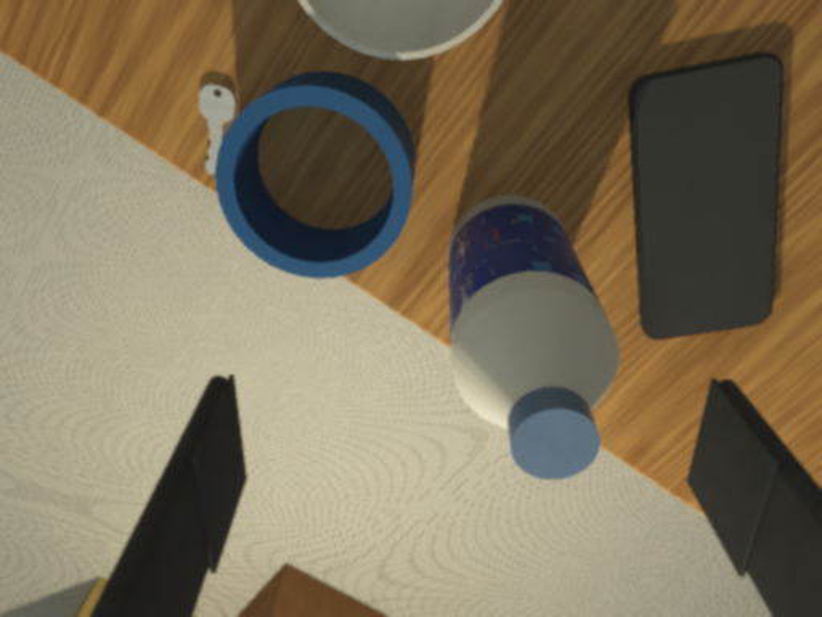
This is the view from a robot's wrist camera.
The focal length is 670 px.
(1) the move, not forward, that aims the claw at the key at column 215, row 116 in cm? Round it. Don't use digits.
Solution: Eleven centimetres left, then zero centimetres up.
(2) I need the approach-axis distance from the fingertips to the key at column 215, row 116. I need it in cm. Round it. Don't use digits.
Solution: Twenty-seven centimetres.
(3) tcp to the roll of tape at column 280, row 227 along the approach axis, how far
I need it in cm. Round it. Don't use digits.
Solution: Twenty-five centimetres.
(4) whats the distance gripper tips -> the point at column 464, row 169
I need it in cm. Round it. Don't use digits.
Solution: Twenty-seven centimetres.
